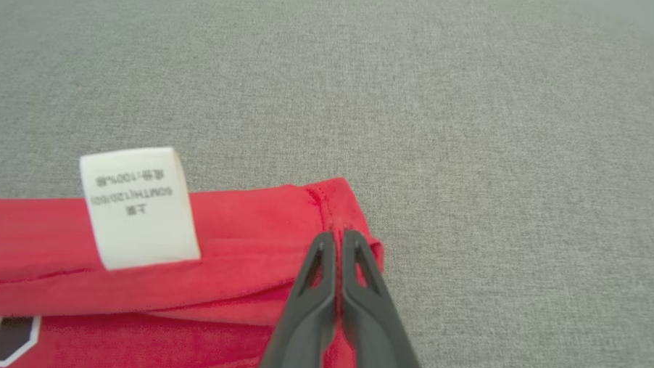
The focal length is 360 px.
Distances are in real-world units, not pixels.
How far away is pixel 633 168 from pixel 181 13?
13.03 inches

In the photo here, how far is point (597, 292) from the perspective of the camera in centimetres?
16.8

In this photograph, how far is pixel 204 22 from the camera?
27.9 centimetres

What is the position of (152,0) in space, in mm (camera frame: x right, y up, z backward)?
(-143, 150, -299)

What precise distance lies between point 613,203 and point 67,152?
31.0 cm

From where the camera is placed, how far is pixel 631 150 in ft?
0.73

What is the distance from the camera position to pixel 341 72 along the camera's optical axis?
0.25 metres

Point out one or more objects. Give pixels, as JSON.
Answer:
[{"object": "white care label", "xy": [141, 207]}]

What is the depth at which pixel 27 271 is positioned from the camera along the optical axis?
5.18 inches

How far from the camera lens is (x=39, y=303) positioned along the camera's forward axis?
136mm

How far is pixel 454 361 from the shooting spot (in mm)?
149

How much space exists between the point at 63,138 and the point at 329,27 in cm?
19.4

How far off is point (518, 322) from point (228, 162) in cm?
16.6

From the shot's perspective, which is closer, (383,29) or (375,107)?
(375,107)

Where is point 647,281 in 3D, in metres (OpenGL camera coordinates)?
(0.162, -0.049, -0.173)

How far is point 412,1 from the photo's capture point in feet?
1.00

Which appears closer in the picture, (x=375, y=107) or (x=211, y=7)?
(x=375, y=107)
